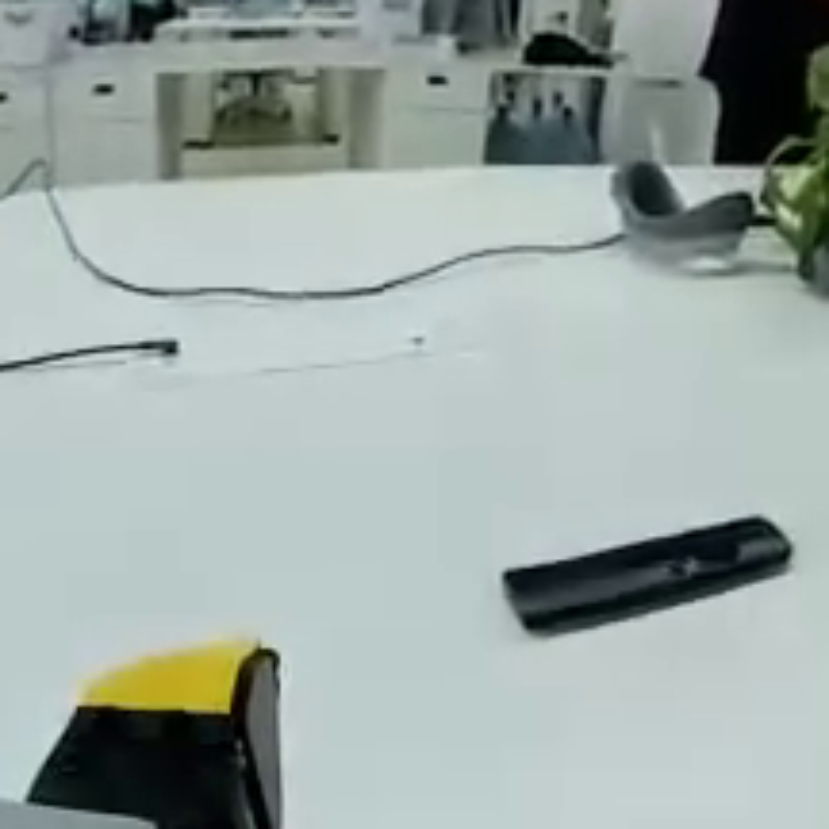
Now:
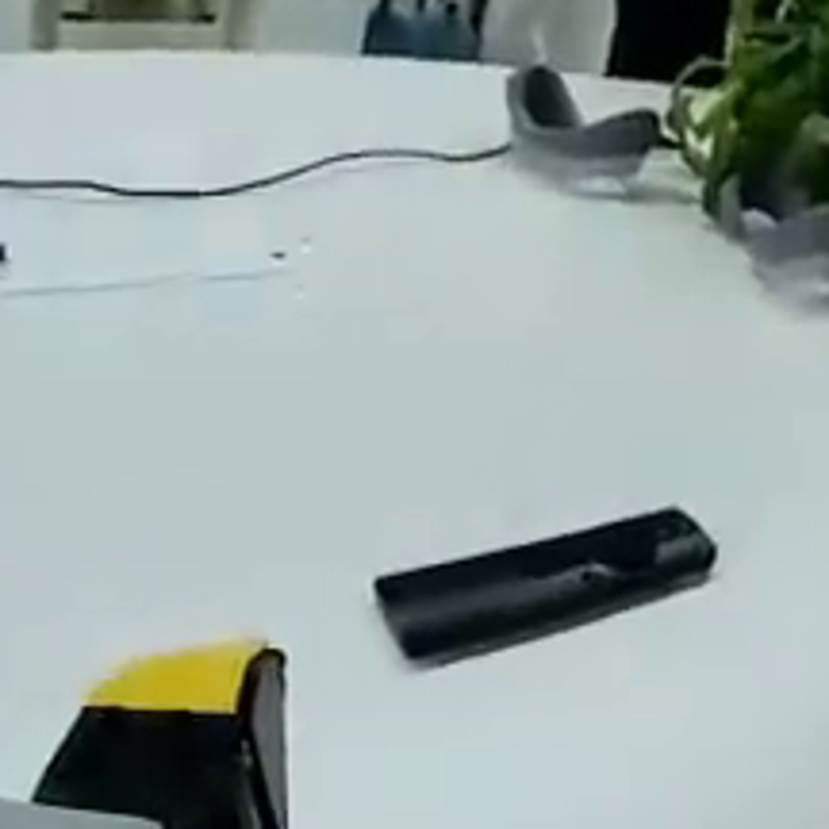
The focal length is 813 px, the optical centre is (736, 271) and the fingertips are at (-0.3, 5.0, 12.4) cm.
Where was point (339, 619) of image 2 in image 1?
[469, 607]
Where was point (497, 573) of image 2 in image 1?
[601, 568]
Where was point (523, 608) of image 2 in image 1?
[624, 594]
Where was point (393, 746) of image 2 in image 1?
[495, 716]
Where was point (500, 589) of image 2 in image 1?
[603, 580]
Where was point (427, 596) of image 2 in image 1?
[543, 587]
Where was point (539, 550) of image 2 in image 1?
[639, 550]
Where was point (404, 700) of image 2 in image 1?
[514, 671]
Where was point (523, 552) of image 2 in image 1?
[625, 551]
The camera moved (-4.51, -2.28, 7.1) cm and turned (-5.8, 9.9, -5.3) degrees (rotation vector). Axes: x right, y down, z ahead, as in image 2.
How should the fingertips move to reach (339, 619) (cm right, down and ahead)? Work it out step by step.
Match in image 1: (469, 607)
Lens distortion: too large to triangulate
Depth ≈ 25.9 cm
Right of the camera ≈ -14.9 cm
Down from the camera ≈ 13.1 cm
From the fingertips = (right, down, depth) − fingertips = (-14.9, 13.1, 25.9) − (-0.3, 5.0, 12.4) = (-14.6, 8.1, 13.5) cm
Between the fingers? no
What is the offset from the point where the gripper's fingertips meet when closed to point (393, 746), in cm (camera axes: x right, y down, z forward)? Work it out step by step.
Match in image 1: (495, 716)
Lens distortion: too large to triangulate
Depth ≈ 21.9 cm
Right of the camera ≈ -11.4 cm
Down from the camera ≈ 15.8 cm
From the fingertips = (right, down, depth) − fingertips = (-11.4, 15.8, 21.9) − (-0.3, 5.0, 12.4) = (-11.1, 10.8, 9.5) cm
Between the fingers? no
